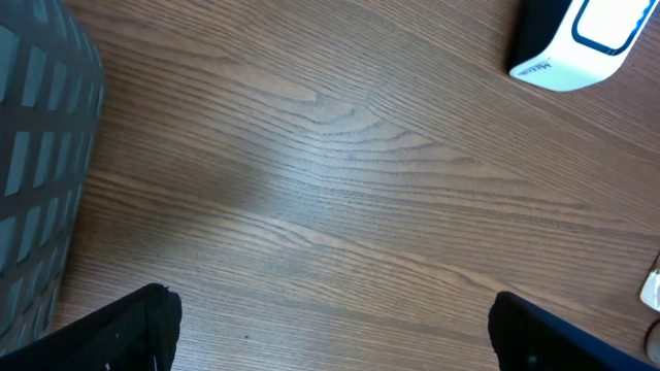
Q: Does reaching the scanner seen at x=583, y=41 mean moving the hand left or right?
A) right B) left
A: A
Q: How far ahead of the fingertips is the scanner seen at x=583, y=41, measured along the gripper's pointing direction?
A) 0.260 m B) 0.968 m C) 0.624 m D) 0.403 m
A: A
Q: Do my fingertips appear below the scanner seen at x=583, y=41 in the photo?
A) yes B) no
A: A
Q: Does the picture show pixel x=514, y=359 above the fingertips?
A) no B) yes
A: A
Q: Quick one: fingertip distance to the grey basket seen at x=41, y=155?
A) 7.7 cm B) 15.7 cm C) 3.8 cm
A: B
